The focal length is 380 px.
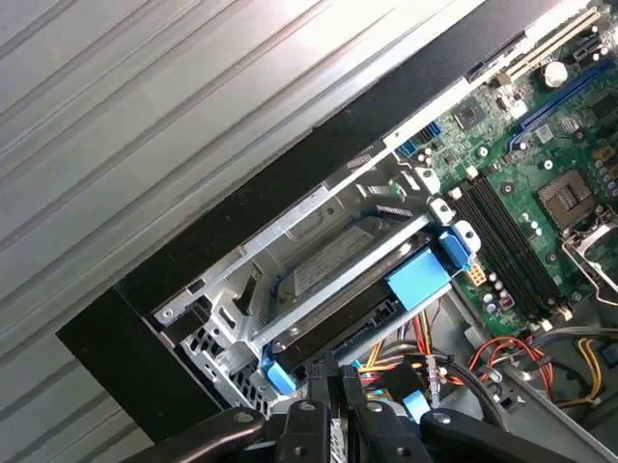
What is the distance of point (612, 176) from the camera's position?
334 mm

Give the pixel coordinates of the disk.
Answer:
(333, 258)

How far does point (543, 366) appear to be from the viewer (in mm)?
316

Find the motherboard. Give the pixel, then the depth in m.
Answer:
[541, 164], 0.336 m

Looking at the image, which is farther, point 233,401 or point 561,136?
point 561,136

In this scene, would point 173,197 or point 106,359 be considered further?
point 173,197

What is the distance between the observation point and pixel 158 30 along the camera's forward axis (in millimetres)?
323

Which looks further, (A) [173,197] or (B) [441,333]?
(B) [441,333]

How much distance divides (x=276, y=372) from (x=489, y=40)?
18.0 cm

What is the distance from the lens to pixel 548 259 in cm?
34.6

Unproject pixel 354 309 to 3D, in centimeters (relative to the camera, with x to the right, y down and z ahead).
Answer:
(2.4, 3.7, 19.6)

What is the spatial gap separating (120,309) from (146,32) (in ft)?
0.865

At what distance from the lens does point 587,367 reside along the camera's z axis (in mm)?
371

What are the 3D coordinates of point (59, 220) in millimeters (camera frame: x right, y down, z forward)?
(-224, -14, 340)

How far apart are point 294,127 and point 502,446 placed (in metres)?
0.294

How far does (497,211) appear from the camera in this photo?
333 mm

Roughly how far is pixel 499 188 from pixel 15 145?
42.6 cm

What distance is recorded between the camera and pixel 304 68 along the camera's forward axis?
0.333m

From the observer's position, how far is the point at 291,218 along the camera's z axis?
17.4 centimetres
